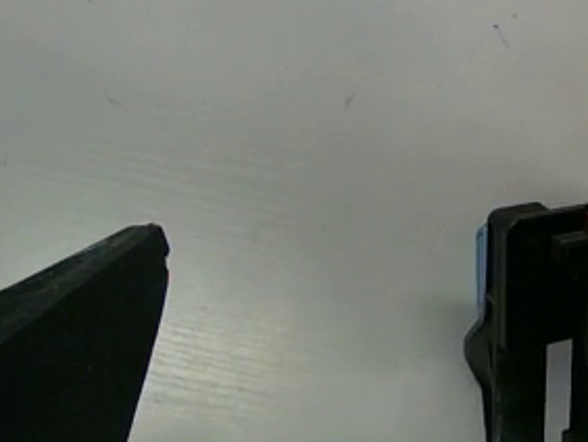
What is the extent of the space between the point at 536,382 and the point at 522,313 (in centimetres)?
3.1

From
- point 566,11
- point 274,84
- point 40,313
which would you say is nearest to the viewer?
point 40,313

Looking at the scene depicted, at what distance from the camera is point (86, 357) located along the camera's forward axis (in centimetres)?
12.3

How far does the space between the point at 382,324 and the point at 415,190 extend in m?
0.070

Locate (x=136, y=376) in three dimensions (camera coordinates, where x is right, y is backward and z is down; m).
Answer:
(-0.026, -0.144, 0.026)

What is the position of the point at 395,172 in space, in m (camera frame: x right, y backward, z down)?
(0.052, -0.418, -0.025)

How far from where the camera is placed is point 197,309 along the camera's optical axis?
0.392 meters

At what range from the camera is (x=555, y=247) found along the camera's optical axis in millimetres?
267

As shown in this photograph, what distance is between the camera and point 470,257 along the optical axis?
0.409 metres

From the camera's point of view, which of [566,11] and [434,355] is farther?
[566,11]

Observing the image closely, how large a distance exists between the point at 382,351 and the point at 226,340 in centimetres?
7.3

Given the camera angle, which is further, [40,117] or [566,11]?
[566,11]

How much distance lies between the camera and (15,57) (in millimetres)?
416

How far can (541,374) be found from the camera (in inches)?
11.52

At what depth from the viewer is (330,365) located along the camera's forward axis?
1.279ft

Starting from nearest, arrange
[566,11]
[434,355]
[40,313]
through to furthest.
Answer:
1. [40,313]
2. [434,355]
3. [566,11]

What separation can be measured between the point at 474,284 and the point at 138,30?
8.39 inches

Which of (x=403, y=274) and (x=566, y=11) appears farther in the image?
(x=566, y=11)

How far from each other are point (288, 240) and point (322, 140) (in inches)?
2.16

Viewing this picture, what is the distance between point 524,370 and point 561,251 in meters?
0.051

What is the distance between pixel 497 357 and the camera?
0.946 feet

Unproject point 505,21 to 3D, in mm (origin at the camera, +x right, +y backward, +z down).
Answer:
(120, -448, -113)

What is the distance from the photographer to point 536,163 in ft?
1.399
